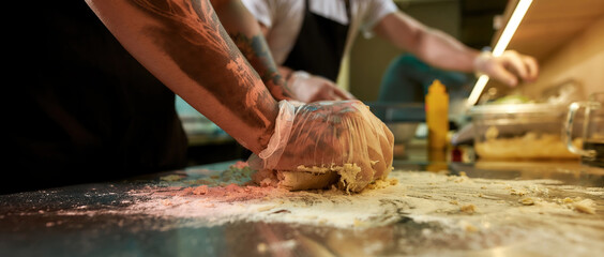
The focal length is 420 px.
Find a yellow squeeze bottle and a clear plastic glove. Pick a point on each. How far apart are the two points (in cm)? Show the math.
Yellow squeeze bottle: pixel (437, 115), depth ~ 118.2 cm
Clear plastic glove: pixel (330, 142), depth ~ 42.1 cm
Gap across the image ~ 35.6 cm
Depth gap = 118.2 - 42.1 = 76.1 cm
Distance = sqrt(gap across the image**2 + depth gap**2) = sqrt(35.6**2 + 76.1**2) = 84.0 cm
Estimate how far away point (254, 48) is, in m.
0.581
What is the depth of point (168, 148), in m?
0.697
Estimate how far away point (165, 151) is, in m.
0.690
